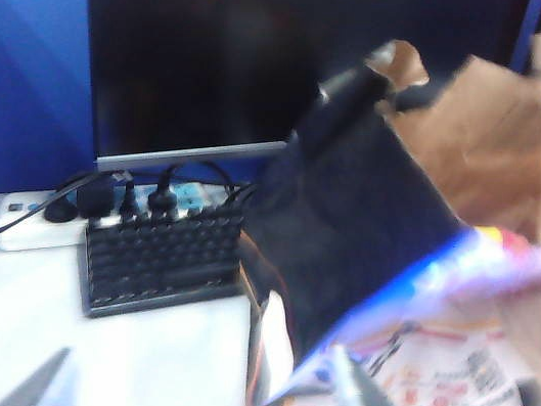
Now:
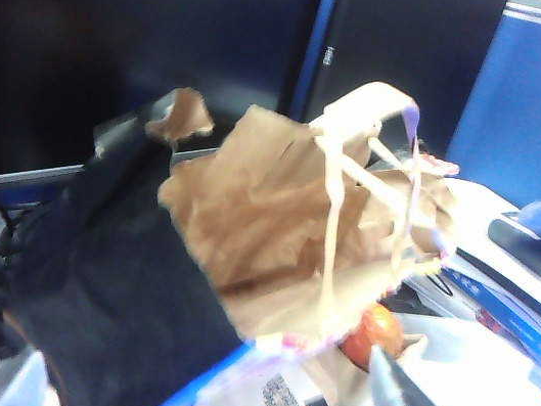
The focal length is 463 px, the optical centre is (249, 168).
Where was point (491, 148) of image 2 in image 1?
out of view
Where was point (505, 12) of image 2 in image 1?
out of view
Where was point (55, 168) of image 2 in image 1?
[269, 142]
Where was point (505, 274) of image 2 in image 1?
out of view
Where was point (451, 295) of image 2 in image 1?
out of view
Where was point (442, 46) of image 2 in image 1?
out of view
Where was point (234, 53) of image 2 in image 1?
[438, 31]
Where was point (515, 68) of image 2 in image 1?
out of view
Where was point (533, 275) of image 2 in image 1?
out of view
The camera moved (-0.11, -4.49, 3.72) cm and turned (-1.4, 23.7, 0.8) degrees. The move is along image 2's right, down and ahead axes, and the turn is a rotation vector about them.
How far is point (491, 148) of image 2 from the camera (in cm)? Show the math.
Same point in image 1: out of view, so can't triangulate
Depth by eye ≈ 90.6 cm
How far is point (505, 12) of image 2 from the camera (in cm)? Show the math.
Same point in image 1: out of view, so can't triangulate
Depth by eye ≈ 85.8 cm
